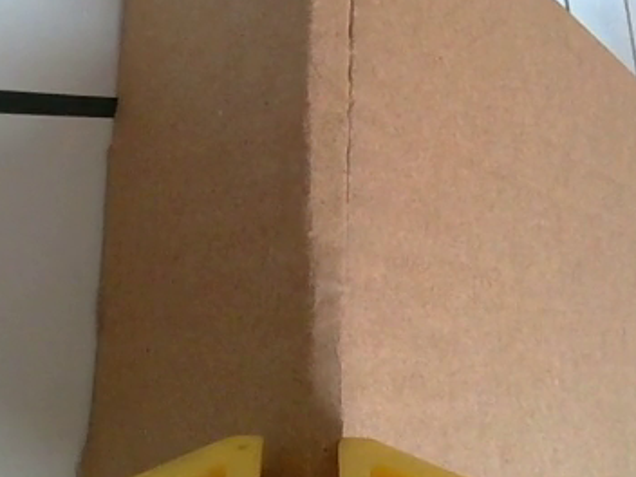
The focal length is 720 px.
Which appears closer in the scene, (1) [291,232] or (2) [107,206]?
(1) [291,232]

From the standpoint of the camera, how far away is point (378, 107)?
0.361 ft

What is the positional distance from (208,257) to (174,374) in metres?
0.02

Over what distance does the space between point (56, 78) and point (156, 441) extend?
6.6 centimetres

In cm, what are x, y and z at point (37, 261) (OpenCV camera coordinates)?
(-4.8, 0.4, 11.9)

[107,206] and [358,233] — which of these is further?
[107,206]

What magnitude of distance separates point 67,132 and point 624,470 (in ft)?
0.50

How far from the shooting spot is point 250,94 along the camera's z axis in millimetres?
106

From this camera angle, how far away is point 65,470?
119 mm

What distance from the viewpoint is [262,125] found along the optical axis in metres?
0.10

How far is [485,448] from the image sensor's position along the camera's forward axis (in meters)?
0.13

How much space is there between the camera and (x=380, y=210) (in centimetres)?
10.8

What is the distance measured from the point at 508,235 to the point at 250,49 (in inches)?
2.53

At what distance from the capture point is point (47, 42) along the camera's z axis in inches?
4.88

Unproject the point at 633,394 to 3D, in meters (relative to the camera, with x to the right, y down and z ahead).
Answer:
(0.081, 0.040, 0.190)

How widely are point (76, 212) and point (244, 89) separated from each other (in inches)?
1.62

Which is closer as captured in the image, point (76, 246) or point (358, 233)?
point (358, 233)

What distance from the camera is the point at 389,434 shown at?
0.11 metres

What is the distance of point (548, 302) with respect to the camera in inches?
6.01

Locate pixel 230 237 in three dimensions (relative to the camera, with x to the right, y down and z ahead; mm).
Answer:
(-13, 0, 104)

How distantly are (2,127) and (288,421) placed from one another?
6.9cm
